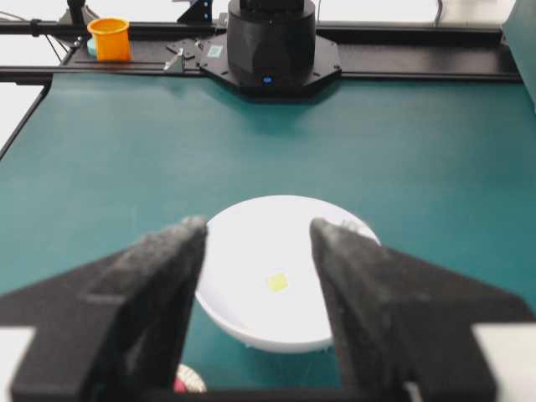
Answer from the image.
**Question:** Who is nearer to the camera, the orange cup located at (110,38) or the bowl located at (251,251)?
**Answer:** the bowl

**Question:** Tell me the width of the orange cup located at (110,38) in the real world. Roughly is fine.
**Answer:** about 0.06 metres

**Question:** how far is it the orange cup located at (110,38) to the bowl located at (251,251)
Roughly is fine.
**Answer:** about 0.51 metres

